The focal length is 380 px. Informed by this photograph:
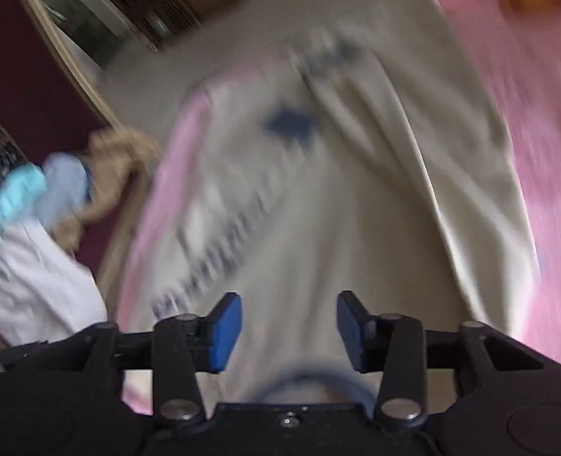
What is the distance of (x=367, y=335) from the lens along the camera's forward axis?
98 millimetres

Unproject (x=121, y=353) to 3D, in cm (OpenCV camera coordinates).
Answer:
(-3.9, 3.0, 8.2)

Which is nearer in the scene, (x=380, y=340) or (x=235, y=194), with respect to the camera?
(x=380, y=340)

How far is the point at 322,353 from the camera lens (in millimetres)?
293

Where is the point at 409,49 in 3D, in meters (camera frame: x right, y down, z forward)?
(0.159, -0.219, 0.409)

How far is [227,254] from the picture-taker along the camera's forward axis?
1.340 ft

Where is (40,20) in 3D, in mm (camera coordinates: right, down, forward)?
(-395, -330, 455)

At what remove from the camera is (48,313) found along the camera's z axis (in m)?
0.424

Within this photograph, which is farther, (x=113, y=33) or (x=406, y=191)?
(x=113, y=33)

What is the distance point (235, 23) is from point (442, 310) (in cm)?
200.6

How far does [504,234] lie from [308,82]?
0.340m

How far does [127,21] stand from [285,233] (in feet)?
8.356

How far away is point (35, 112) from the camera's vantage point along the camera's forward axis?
0.603 meters

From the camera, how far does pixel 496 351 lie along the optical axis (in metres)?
0.077

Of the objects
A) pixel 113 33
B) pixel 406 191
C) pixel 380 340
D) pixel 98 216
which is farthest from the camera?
pixel 113 33

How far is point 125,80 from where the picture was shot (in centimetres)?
248.4

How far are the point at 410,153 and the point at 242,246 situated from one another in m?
0.198

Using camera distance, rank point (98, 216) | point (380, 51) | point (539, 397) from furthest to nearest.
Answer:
point (98, 216), point (380, 51), point (539, 397)

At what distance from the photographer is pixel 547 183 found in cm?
24.7

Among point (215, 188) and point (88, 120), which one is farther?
point (88, 120)

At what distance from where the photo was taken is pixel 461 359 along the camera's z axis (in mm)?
79

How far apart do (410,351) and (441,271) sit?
0.705ft

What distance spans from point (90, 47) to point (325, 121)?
371.1 cm
